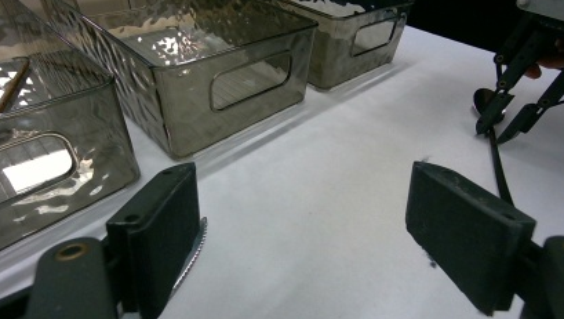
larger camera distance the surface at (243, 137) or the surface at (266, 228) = The surface at (243, 137).
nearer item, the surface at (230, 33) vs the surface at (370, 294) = The surface at (370, 294).
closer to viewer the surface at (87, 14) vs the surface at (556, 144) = The surface at (556, 144).
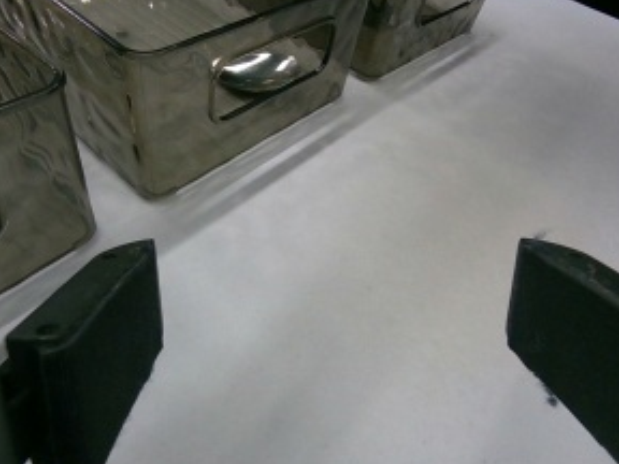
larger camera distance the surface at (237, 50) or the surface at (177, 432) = The surface at (237, 50).
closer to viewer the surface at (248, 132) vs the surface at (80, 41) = The surface at (80, 41).
